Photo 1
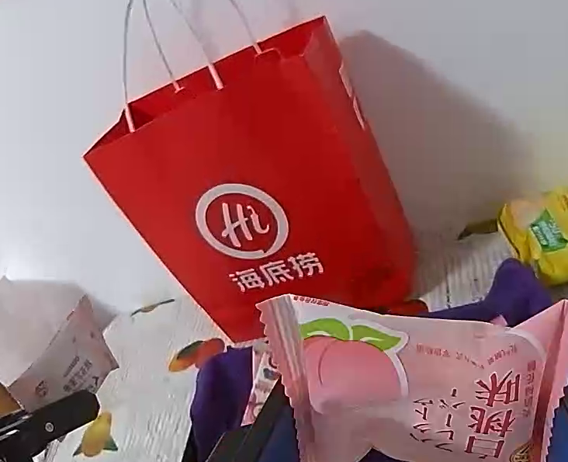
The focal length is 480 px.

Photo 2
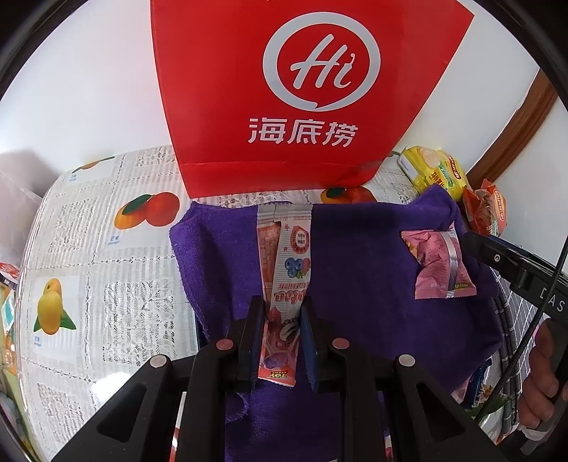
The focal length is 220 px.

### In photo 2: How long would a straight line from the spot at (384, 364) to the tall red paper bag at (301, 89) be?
roughly 16.7 cm

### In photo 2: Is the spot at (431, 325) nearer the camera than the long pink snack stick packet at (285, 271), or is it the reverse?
the long pink snack stick packet at (285, 271)

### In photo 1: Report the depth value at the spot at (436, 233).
roughly 52.9 cm

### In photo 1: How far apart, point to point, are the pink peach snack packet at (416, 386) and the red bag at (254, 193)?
roughly 30.4 cm

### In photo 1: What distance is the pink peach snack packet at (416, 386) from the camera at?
roughly 10.5 cm

